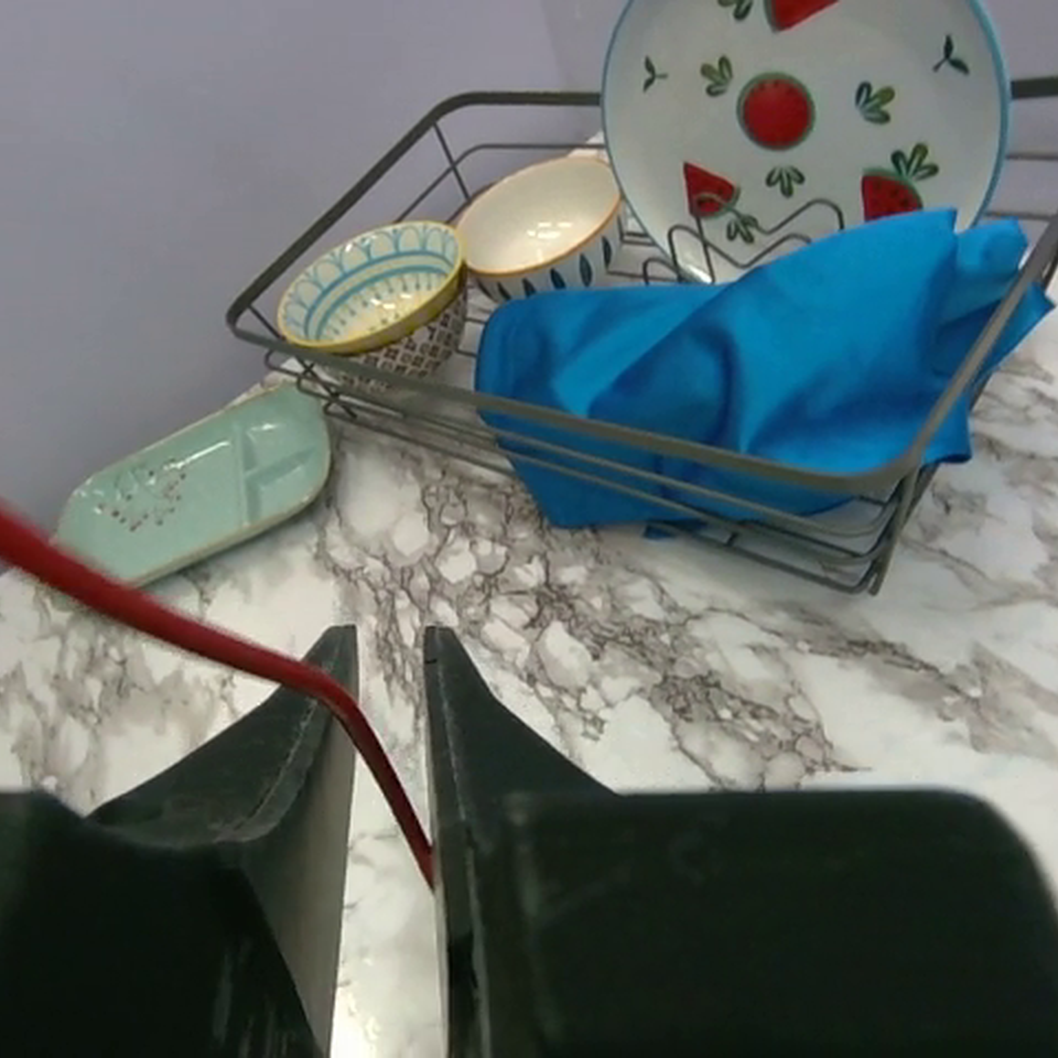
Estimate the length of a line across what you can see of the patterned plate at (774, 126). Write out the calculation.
True size ≈ 20.1 cm
Edges: (607, 141), (1006, 141)
Apparent size = 1006 - 607 = 399 px
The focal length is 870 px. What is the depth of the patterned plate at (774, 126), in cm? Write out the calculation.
Distance = focal length * true size / apparent size = 870 * 20.1 / 399 = 43.8 cm
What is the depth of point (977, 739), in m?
0.33
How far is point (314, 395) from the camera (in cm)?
57.5
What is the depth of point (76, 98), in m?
0.57
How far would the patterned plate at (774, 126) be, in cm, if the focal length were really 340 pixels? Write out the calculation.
Distance = focal length * true size / apparent size = 340 * 20.1 / 399 = 17.1 cm
